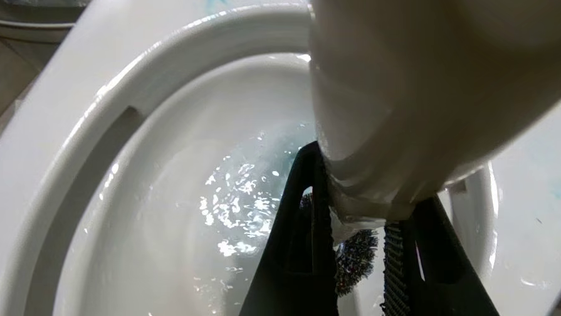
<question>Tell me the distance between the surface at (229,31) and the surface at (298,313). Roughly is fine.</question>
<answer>10 inches</answer>
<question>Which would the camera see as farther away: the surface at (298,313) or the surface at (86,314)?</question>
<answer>the surface at (86,314)</answer>
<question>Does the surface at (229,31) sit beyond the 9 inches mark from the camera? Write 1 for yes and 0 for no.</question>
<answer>1</answer>
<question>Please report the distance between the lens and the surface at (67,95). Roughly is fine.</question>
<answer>11 inches</answer>
